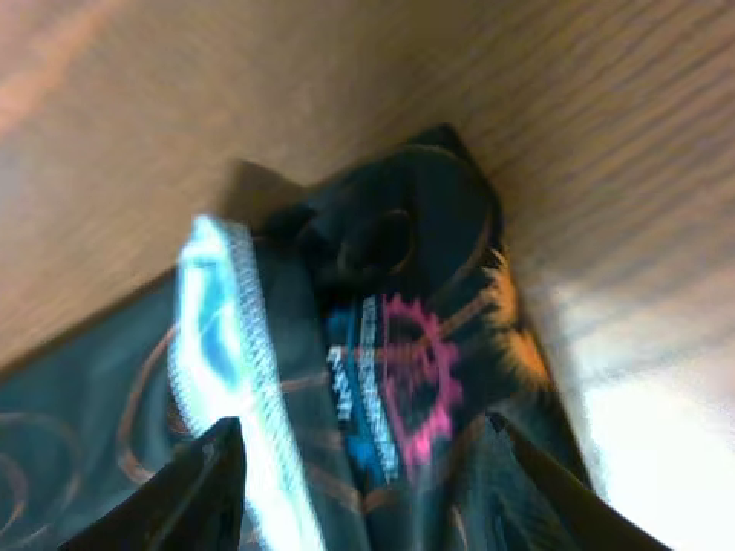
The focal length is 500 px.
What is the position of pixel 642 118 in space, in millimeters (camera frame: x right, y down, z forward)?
(65, -37, 118)

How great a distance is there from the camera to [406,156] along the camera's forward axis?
0.435 ft

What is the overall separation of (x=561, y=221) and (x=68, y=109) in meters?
0.158

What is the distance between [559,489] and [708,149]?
0.307ft

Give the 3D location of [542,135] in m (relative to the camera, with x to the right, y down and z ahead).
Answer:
(0.044, -0.035, 0.125)

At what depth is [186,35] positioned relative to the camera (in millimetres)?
145

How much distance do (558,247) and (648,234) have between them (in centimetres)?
2.1

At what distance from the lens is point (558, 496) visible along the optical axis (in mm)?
64

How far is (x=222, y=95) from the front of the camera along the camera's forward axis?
0.146m

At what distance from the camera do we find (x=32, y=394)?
18.2 cm

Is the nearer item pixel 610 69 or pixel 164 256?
pixel 610 69

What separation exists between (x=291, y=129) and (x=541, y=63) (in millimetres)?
68

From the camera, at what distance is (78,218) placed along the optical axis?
0.559 feet

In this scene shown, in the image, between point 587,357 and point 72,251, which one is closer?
point 587,357

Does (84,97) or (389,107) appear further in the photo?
(84,97)

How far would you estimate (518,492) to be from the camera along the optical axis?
73 millimetres

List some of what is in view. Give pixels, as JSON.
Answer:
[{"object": "pink logo", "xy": [409, 377]}]

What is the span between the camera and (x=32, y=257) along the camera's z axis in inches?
7.08
